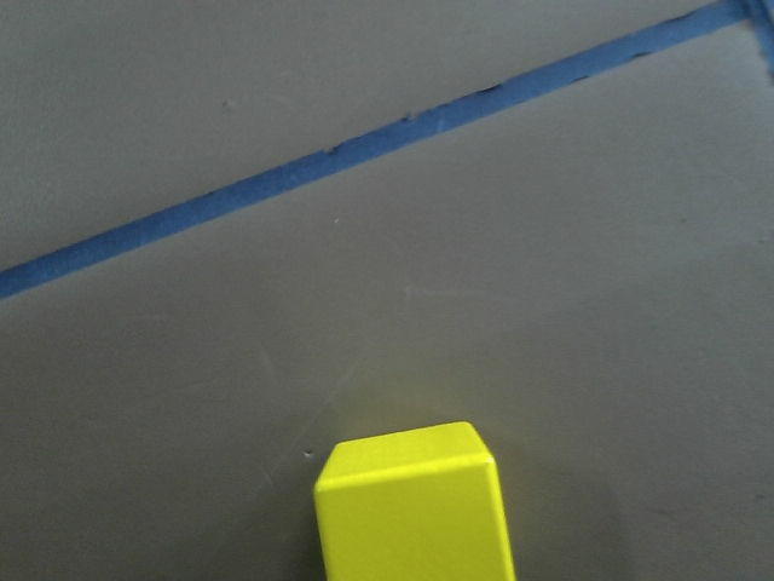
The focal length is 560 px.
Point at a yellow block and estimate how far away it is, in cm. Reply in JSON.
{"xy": [411, 510], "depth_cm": 15.0}
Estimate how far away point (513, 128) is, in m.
0.202
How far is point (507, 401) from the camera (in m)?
0.198
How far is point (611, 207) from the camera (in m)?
0.200
